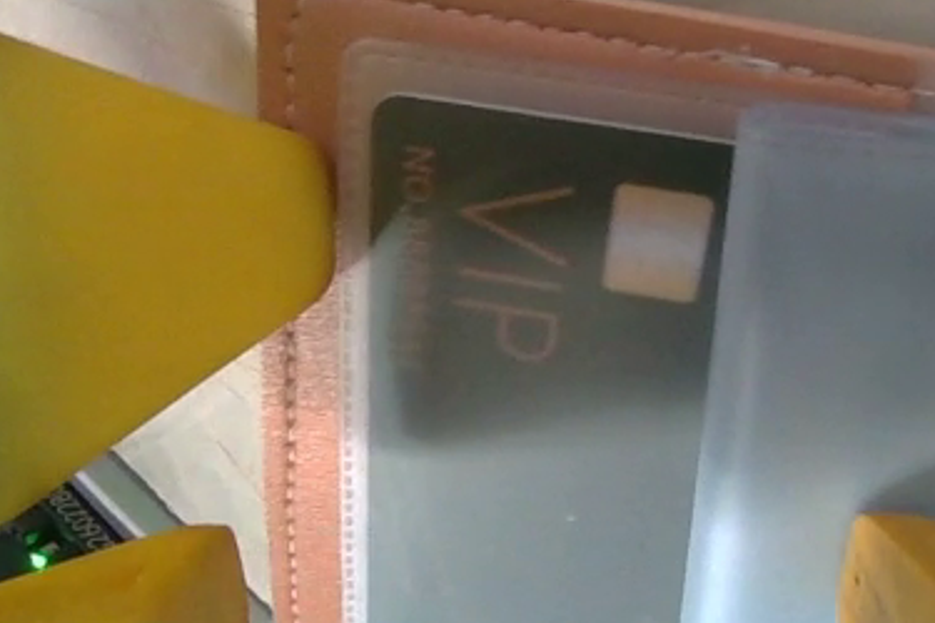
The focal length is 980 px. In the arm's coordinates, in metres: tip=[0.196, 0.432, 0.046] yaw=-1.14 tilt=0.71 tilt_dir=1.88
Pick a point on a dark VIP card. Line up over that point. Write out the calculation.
Dark VIP card: at (487, 327)
Where the gripper would land: (614, 511)
Gap right in the image ≈ -0.012 m
Gap up in the image ≈ 0.019 m
Image right, in the arm's axes = (cos(yaw), sin(yaw)) = (cos(-1.14), sin(-1.14)) = (0.418, -0.909)
Image up, in the arm's axes = (-sin(yaw), cos(yaw)) = (0.909, 0.418)
Move = gap right × image right + gap up × image up = -0.012 × (0.418, -0.909) + 0.019 × (0.909, 0.418) = (0.012, 0.019) m
Goal = tip + move = (0.196, 0.432) + (0.012, 0.019) = (0.208, 0.451) m
Distance to move = √(0.012² + 0.019²) = 0.022 m
Already lined up (within 0.02 m)? 0.022 ≥ 0.02, so no
